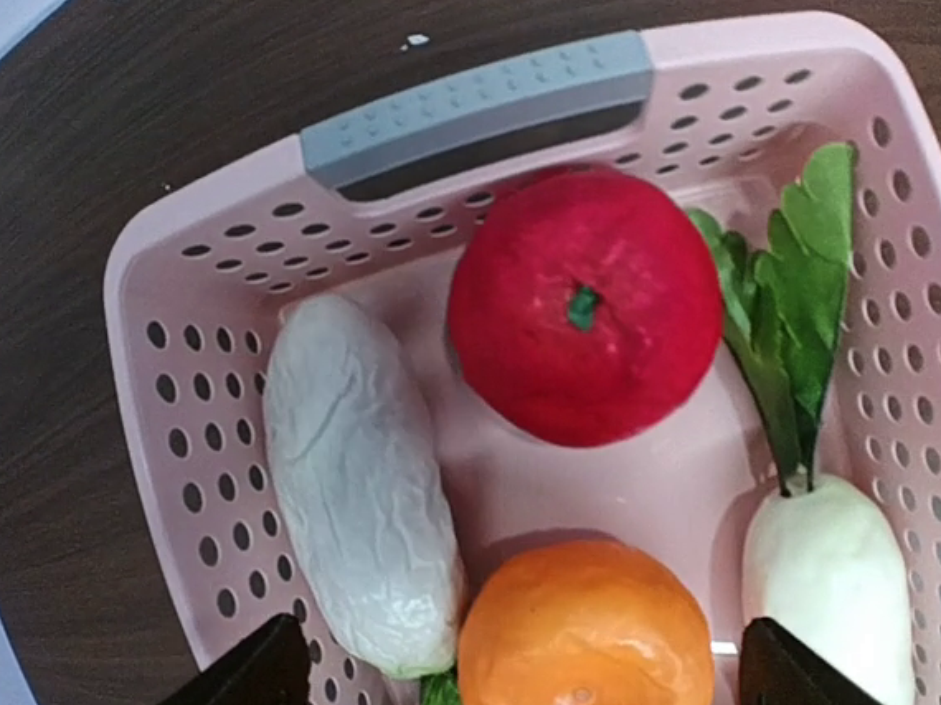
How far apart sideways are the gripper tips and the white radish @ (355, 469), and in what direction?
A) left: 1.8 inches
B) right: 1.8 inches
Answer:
A) left: 1.8 inches
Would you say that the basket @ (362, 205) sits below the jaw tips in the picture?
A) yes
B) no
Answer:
B) no
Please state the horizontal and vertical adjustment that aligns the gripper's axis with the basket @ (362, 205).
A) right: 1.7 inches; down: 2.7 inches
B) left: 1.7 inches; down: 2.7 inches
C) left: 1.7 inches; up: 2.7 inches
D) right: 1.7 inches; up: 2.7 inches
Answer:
C) left: 1.7 inches; up: 2.7 inches
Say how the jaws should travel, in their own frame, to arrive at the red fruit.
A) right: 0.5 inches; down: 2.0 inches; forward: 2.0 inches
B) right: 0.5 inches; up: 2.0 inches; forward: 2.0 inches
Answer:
B) right: 0.5 inches; up: 2.0 inches; forward: 2.0 inches
